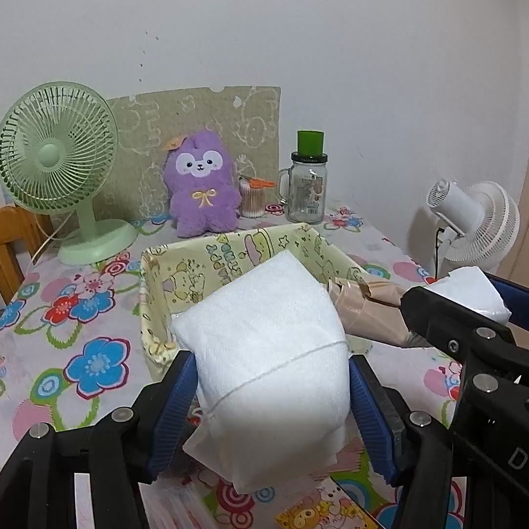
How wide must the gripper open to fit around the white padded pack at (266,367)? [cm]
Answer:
About 5.8 centimetres, judging by the image.
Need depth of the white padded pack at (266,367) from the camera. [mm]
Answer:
I'd say 103 millimetres.
